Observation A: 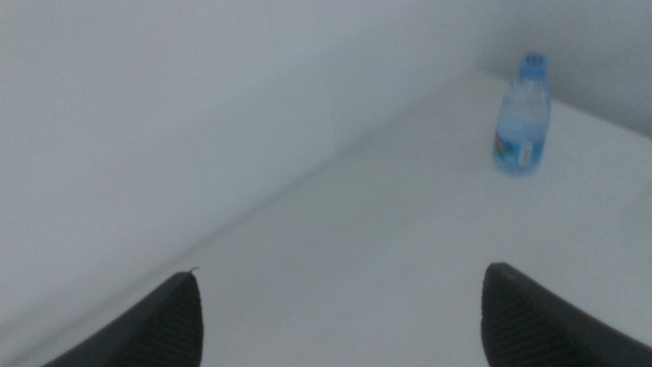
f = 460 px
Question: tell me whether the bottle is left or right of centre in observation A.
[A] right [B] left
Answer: A

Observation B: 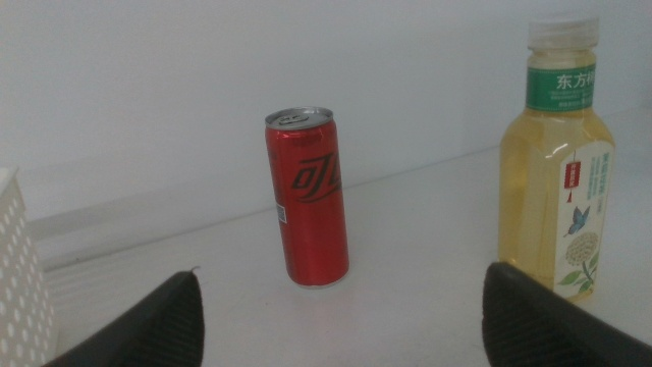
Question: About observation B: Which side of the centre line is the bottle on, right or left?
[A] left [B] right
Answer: B

